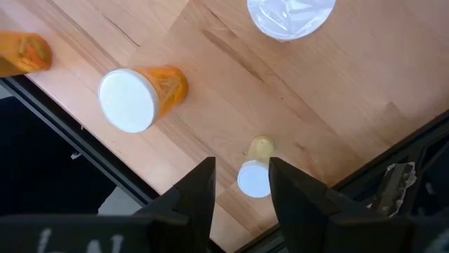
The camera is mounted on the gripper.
If you kept only the pixel columns with index above width / 2, would the wider orange bottle at (25, 52) still be visible?
Answer: No
Were the wider orange bottle at (25, 52) exchanged with an item placed at the very middle of the picture, in which direction, right or left, would the wider orange bottle at (25, 52) be carried?
Answer: Right
